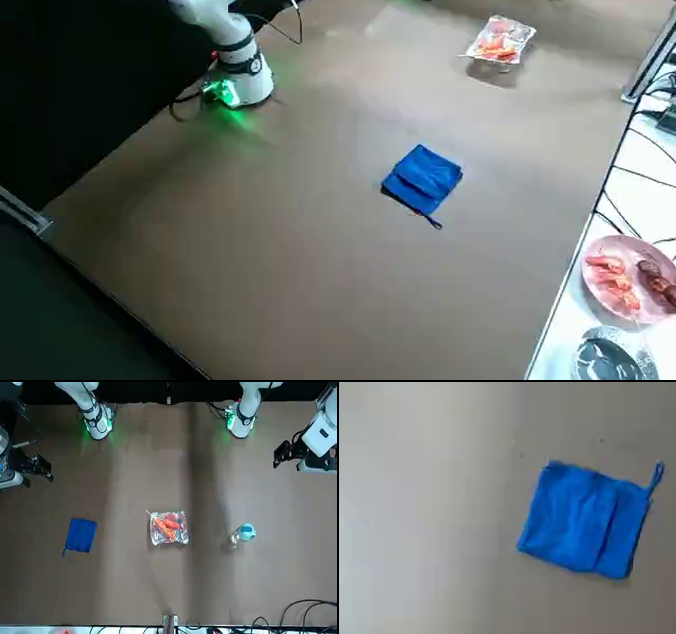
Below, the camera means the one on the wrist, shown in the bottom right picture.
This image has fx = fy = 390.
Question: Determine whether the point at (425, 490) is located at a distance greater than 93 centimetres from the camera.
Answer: No.

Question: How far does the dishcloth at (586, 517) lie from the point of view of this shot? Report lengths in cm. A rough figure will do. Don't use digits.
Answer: Fifty-eight centimetres.

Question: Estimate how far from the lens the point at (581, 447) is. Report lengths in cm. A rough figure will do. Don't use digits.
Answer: Fifty-nine centimetres.

